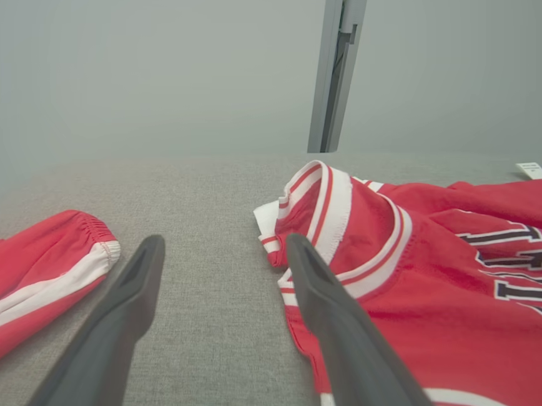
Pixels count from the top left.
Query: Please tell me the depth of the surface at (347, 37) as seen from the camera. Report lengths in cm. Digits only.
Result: 63.5
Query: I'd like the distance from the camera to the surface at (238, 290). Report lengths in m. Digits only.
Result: 0.212
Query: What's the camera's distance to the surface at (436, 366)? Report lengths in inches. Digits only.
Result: 6.7
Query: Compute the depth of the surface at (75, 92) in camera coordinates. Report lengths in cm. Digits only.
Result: 62.1
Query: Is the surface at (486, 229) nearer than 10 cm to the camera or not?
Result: nope
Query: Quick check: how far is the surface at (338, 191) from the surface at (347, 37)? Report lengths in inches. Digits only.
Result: 21.0
